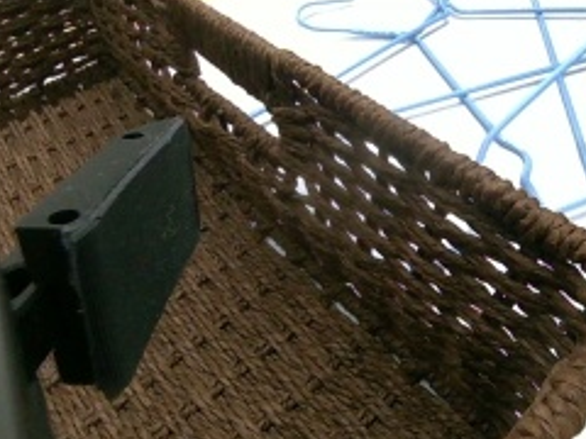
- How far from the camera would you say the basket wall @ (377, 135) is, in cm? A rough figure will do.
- That's 16 centimeters.
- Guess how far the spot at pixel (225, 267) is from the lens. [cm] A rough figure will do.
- It's 27 centimeters away.
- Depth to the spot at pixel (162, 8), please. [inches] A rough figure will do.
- That's 10 inches.
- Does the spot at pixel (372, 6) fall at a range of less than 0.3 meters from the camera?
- No
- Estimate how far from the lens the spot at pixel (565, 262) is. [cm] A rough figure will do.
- Its depth is about 12 centimeters.
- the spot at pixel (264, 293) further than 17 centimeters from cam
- Yes
